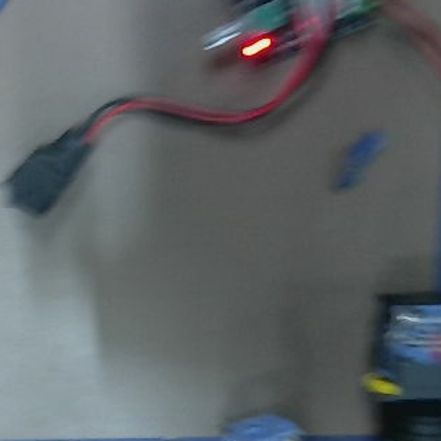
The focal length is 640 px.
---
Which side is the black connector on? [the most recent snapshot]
Left.
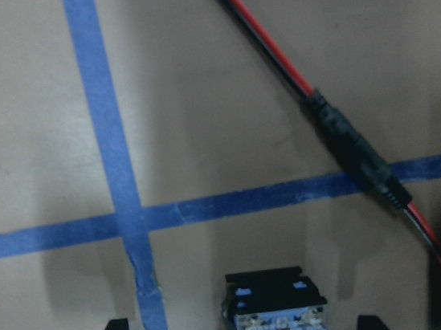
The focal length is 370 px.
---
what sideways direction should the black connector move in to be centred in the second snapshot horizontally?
Left.
